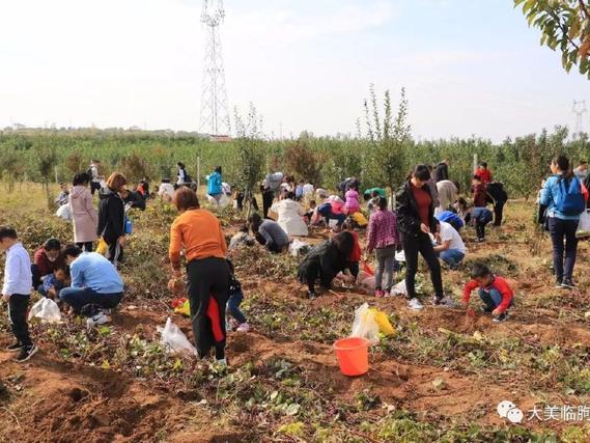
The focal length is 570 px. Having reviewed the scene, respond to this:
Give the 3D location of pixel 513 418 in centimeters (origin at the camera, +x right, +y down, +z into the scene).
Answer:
(148, 134, 391)

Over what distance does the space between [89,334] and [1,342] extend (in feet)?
2.82

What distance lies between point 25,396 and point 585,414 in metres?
4.14

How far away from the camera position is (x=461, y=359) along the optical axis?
5134 mm

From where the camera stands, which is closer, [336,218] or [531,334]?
[531,334]

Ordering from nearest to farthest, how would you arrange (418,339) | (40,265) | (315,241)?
(418,339) < (40,265) < (315,241)

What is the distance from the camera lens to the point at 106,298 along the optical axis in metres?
6.16

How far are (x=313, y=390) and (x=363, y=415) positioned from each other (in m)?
0.50

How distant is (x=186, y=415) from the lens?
416cm

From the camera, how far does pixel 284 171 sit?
20387 mm

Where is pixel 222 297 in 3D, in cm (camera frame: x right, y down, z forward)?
(-62, 65, 489)

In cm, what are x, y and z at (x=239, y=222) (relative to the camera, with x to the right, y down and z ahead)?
(-141, 3, 1436)

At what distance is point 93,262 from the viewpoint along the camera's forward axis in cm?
611

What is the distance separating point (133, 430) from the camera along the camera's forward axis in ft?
13.2

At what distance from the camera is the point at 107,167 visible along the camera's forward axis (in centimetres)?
2913

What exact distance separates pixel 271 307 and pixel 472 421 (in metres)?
3.40

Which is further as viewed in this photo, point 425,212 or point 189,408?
point 425,212

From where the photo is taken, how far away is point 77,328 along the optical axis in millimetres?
5950

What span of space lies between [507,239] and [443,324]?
19.9 feet

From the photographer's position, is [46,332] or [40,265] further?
[40,265]

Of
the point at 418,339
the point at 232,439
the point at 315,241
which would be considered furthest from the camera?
the point at 315,241

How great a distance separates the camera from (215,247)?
15.7 ft

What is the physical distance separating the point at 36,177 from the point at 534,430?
24746mm
